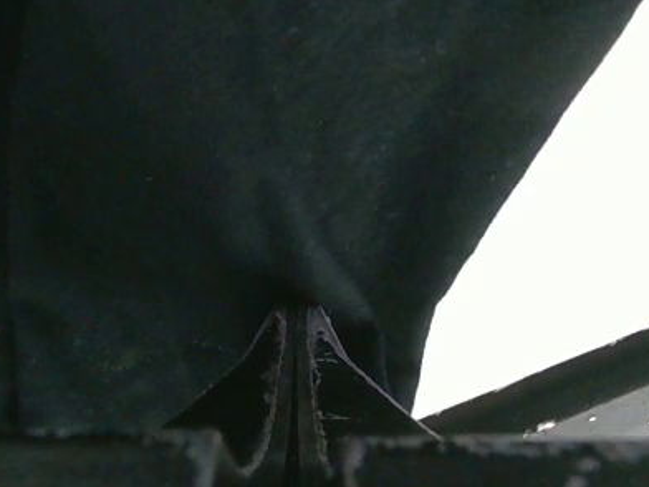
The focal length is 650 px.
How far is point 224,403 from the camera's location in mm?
89

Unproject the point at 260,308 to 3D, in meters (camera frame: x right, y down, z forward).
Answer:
(-0.015, 0.015, 0.146)

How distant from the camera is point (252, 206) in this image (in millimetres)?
130

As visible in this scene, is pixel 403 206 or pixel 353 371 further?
pixel 403 206

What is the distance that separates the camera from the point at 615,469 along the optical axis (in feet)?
0.111

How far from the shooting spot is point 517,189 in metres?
0.154

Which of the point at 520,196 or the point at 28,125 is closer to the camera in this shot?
the point at 28,125

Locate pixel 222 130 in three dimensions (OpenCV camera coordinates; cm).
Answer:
(-1.9, -2.1, 11.9)

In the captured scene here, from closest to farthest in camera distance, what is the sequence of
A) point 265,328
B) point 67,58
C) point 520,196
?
point 67,58 < point 265,328 < point 520,196

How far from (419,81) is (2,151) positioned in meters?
0.080

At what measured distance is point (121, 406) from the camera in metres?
0.154

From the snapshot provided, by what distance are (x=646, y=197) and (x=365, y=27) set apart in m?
0.099

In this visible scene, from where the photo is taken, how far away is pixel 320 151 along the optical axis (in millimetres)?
130

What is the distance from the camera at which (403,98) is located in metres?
0.130

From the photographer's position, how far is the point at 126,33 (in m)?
0.104

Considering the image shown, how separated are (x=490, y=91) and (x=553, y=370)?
0.406 feet

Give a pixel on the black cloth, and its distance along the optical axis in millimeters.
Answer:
(182, 90), 112 millimeters

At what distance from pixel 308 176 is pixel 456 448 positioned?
0.330 feet
